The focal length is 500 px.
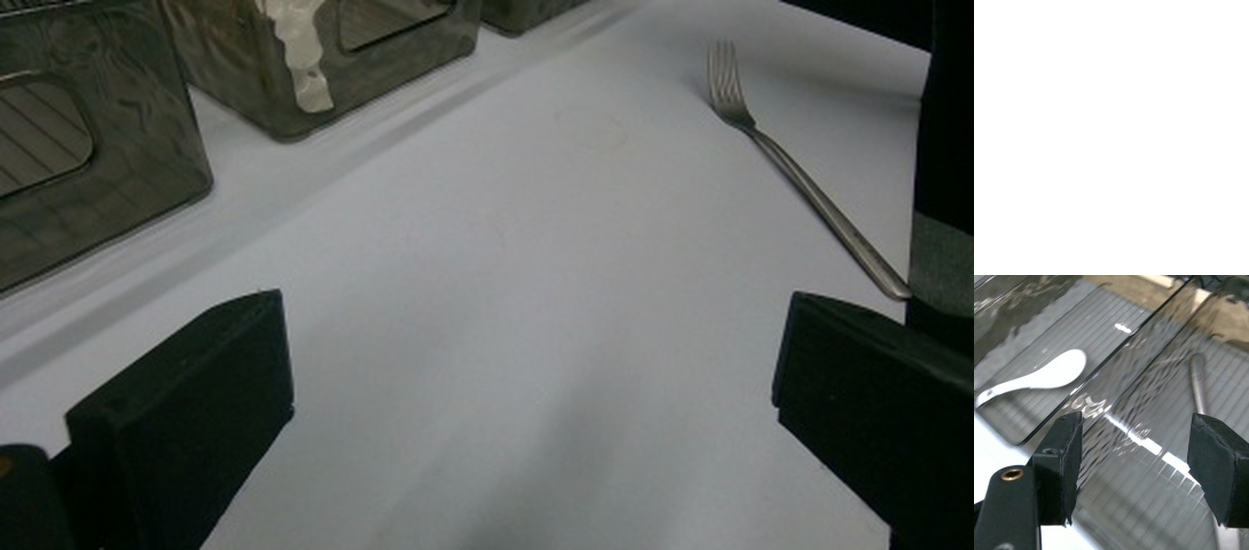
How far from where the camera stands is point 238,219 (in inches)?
7.67

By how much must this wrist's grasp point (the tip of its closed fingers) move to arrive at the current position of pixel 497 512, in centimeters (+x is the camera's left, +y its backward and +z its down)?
(0.7, -2.8, 6.0)

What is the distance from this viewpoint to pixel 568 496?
14.8 centimetres

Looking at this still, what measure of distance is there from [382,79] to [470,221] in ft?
0.31

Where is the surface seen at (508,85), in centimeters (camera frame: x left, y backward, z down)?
(-1.3, -29.2, -11.1)

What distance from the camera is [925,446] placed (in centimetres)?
6.1

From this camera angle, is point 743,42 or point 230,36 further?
point 743,42

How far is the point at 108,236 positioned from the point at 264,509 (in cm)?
11.3

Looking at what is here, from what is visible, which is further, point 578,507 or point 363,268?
point 363,268

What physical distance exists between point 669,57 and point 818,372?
33.7 cm

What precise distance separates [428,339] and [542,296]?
49 mm

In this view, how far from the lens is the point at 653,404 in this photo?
173 mm

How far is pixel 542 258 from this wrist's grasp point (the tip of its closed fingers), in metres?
0.10

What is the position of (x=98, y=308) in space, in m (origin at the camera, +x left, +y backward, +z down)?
(0.127, -0.161, 0.011)

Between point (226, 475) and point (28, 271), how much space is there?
14.6cm

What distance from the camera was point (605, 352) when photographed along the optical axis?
18.4cm

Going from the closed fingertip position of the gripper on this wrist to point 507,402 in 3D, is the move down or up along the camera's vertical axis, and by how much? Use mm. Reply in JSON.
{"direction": "down", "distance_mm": 34}

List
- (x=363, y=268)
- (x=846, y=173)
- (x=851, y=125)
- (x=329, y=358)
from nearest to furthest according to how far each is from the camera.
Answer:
(x=329, y=358), (x=363, y=268), (x=846, y=173), (x=851, y=125)

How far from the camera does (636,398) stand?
0.17m

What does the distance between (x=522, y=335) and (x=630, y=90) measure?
20.7 cm

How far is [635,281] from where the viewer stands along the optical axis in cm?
20.9

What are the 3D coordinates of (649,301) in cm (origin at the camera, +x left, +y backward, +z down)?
(-6.6, -20.3, 1.1)

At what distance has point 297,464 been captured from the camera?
0.463 ft

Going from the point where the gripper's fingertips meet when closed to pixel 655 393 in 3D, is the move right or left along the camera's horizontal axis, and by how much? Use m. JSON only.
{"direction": "right", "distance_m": 0.050}

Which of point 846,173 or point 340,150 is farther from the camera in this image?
point 846,173

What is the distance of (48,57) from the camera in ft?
0.43

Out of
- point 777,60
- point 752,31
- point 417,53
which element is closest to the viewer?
point 417,53
